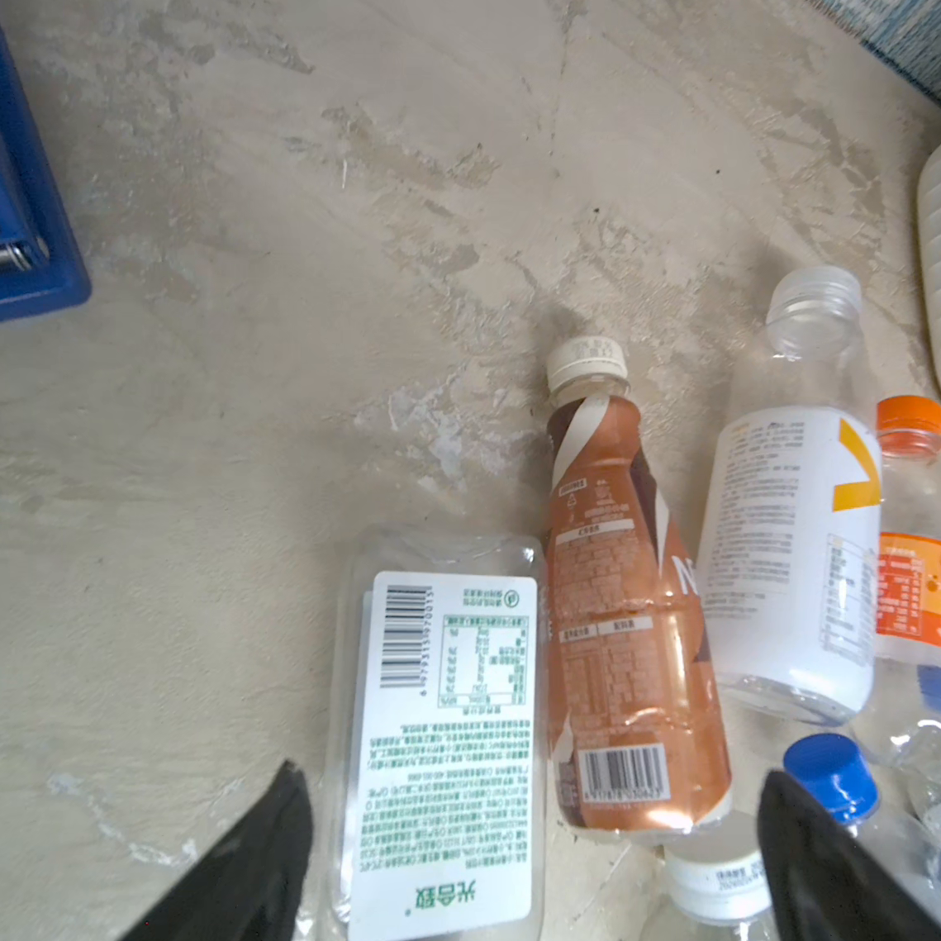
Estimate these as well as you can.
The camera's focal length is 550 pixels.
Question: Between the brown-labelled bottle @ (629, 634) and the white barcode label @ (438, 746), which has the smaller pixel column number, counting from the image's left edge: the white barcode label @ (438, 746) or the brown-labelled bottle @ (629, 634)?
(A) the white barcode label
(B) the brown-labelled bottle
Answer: A

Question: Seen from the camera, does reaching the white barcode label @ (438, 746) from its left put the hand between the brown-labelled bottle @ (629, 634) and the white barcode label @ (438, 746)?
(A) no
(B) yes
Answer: A

